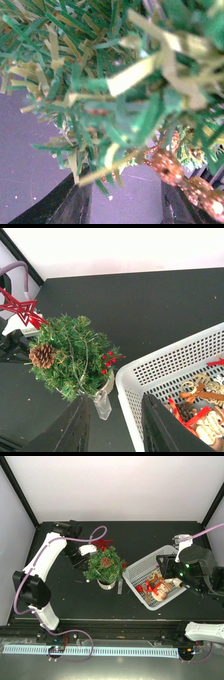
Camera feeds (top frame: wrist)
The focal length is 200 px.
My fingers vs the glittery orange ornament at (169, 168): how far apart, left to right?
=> Right: 1.5cm.
